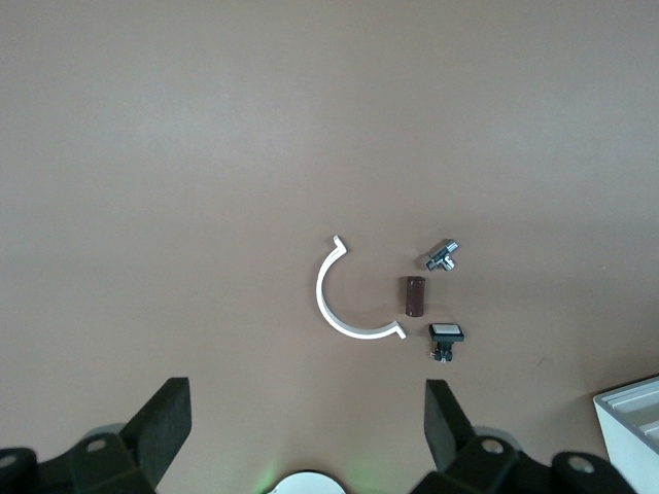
Input: Between the spot at x=461, y=360 and the spot at x=136, y=459, what's closest to the camera?
a. the spot at x=136, y=459 b. the spot at x=461, y=360
Output: a
Input: What's the camera depth reading for the spot at x=552, y=258?
a. 121 cm b. 64 cm
Output: b
Input: Tell me which of the spot at x=69, y=388 and the spot at x=173, y=111 sits nearer to the lens.
a. the spot at x=173, y=111 b. the spot at x=69, y=388
Output: a
